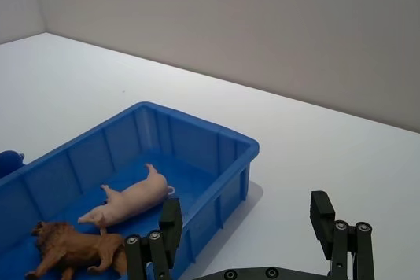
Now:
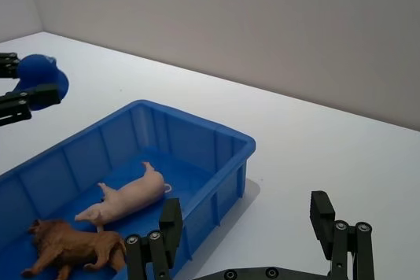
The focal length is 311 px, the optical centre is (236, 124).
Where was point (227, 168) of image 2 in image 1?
[231, 171]
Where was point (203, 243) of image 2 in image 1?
[206, 246]
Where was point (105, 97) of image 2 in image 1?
[108, 99]
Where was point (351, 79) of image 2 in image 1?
[355, 82]
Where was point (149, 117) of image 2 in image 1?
[152, 119]
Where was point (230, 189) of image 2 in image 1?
[234, 192]
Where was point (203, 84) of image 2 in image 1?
[205, 86]
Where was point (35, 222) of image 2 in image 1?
[39, 224]
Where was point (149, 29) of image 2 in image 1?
[152, 31]
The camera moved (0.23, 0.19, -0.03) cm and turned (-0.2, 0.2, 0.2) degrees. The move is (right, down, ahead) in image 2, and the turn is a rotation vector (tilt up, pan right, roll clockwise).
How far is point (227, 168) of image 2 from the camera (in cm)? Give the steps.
Same point in image 1: (231, 171)
Lens distortion: small
With the camera's turn undone = (231, 171) rotated by (0.2, -0.2, -0.2) degrees = (230, 170)
Parallax in x = 230 - 227 = 3 px, too small to triangulate
Depth ≈ 29.6 cm
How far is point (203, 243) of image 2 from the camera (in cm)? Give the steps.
Same point in image 1: (206, 246)
Lens distortion: small
With the camera's turn undone = (206, 246) rotated by (0.2, -0.2, -0.2) degrees = (205, 245)
Parallax in x = 205 - 203 = 2 px, too small to triangulate
Depth ≈ 30.7 cm
